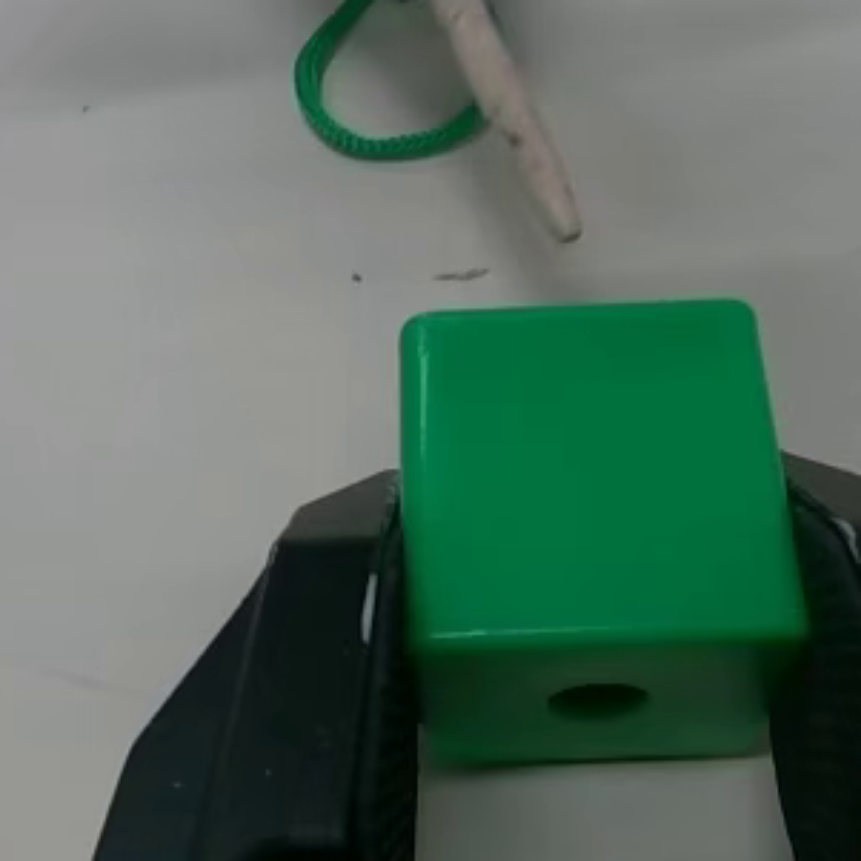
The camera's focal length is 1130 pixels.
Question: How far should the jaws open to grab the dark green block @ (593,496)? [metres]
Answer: 0.027 m or so.

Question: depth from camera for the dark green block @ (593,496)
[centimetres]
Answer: Estimated at 7.9 cm.

